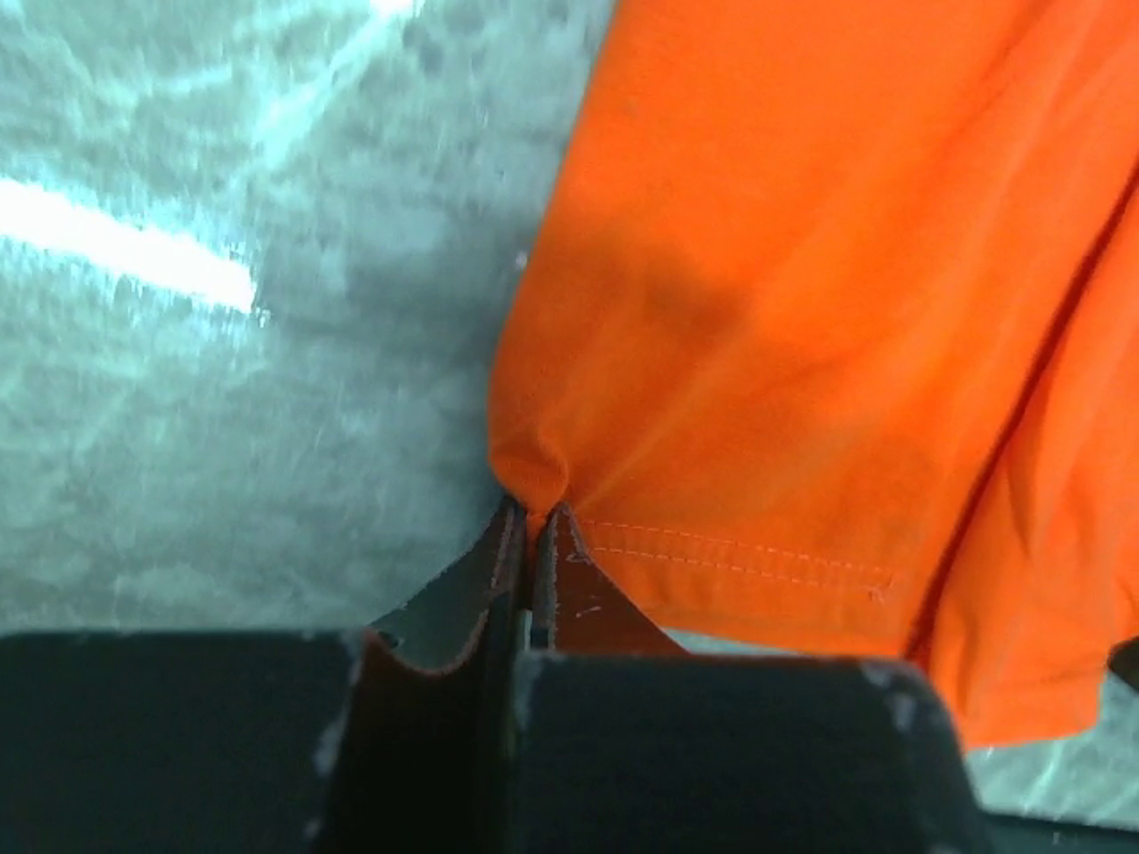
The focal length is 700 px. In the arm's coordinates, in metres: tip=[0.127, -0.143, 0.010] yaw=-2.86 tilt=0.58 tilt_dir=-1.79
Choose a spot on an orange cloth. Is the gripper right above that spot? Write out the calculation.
Orange cloth: at (815, 369)
Where the gripper would land: (537, 510)
Offset right in the image ≈ 0.061 m
Offset up in the image ≈ 0.029 m
Image right, in the arm's axes = (cos(yaw), sin(yaw)) = (cos(-2.86), sin(-2.86)) = (-0.961, -0.278)
Image up, in the arm's axes = (-sin(yaw), cos(yaw)) = (0.278, -0.961)
Move = offset right * image right + offset up * image up = 0.061 * (-0.961, -0.278) + 0.029 * (0.278, -0.961) = (-0.051, -0.045) m
Goal = tip + move = (0.127, -0.143) + (-0.051, -0.045) = (0.076, -0.188) m
Distance to move = sqrt((-0.051)^2 + (-0.045)^2) = 0.068 m
Lined up (within 0.02 m)? 0.068 >= 0.02, so no
